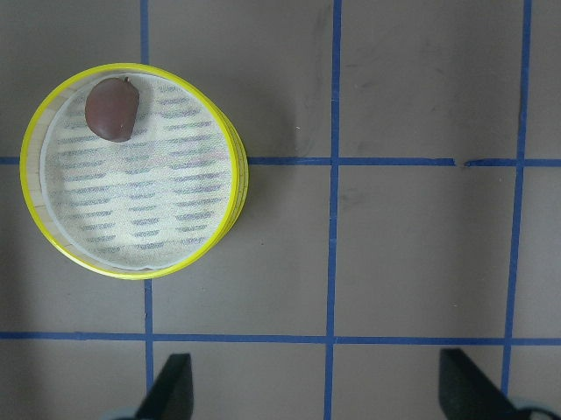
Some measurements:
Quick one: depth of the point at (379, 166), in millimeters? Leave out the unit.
518
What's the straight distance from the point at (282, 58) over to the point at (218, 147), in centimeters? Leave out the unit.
15.9
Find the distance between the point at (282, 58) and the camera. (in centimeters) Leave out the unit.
50.6
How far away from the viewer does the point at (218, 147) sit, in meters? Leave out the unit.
0.432
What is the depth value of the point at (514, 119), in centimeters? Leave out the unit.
50.9
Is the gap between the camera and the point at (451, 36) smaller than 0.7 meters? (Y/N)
Y
